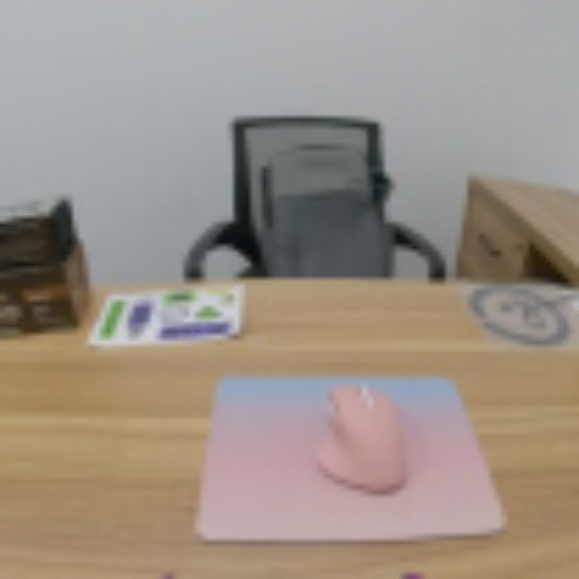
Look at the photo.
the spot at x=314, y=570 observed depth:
32 centimetres
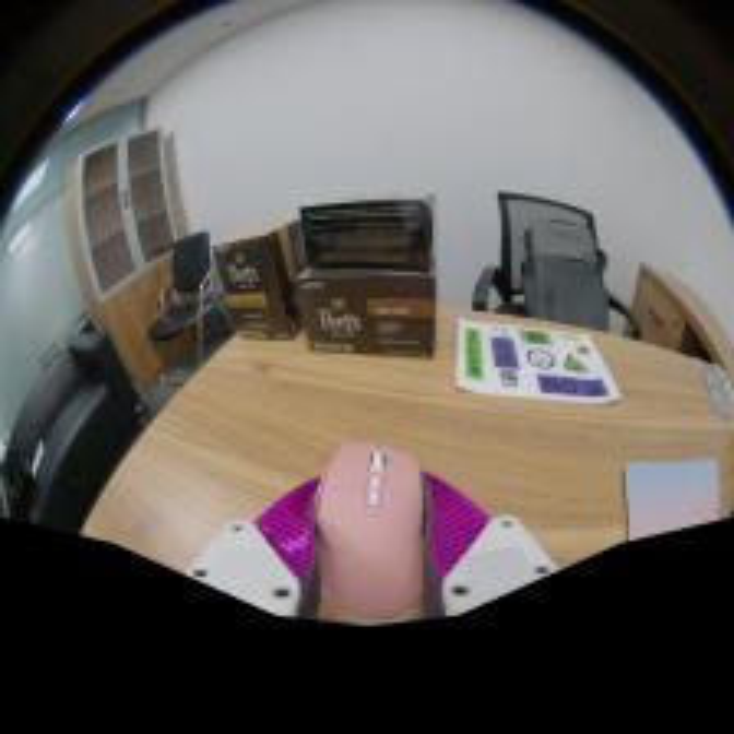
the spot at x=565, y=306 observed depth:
75 centimetres
